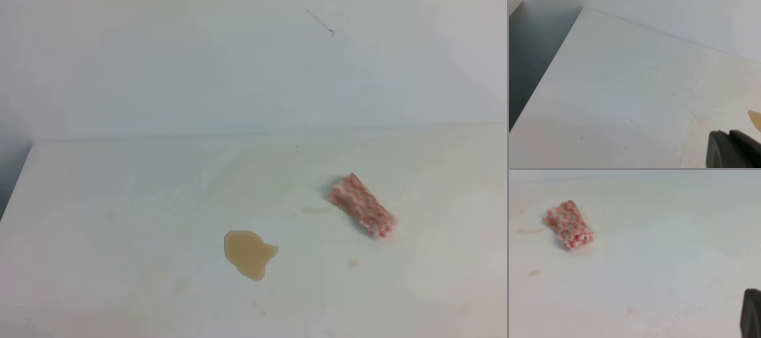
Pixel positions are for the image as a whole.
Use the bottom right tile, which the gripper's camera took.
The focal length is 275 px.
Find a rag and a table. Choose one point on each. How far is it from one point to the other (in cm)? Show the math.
Rag: pixel (568, 230), depth: about 40.9 cm
Table: pixel (690, 257), depth: about 40.5 cm
Offset in the image plane: about 18.4 cm
Depth offset = 40.9 - 40.5 = 0.4 cm
Straight-line distance = sqrt(offset in the image plane^2 + depth offset^2) = sqrt(18.4^2 + 0.4^2) = 18.4 cm
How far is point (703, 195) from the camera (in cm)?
54.5
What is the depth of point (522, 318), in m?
0.326
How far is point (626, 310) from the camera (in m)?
0.333
